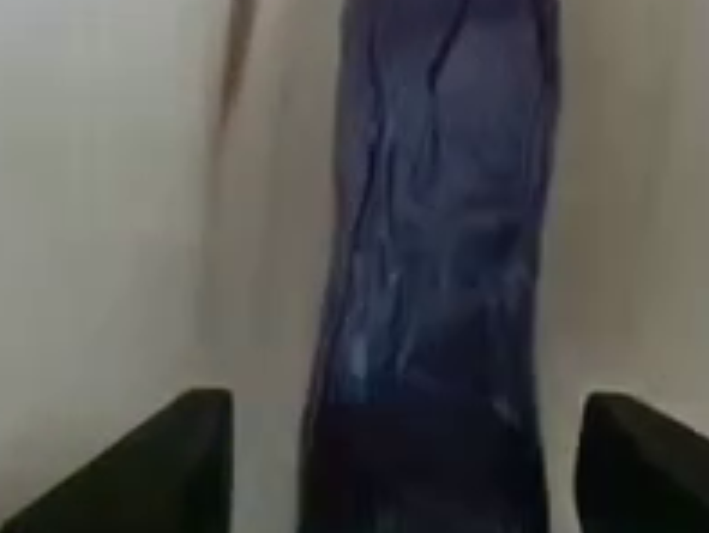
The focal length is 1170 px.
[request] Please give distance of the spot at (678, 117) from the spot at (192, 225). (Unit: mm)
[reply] 54 mm
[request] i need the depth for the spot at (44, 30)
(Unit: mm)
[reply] 125 mm
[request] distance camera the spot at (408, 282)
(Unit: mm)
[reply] 113 mm
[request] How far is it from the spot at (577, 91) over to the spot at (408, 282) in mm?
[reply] 31 mm
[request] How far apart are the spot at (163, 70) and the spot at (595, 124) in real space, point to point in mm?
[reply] 47 mm
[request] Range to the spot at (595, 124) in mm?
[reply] 127 mm
